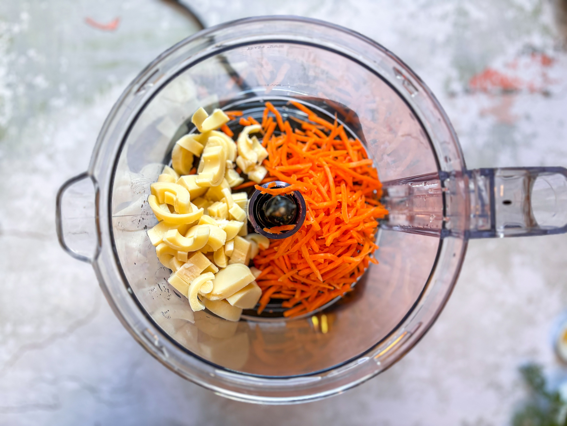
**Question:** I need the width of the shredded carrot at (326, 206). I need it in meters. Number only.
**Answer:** 0.097

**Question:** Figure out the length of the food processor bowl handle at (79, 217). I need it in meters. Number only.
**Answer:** 0.055

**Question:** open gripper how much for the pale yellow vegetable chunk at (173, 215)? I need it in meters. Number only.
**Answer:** 0.024

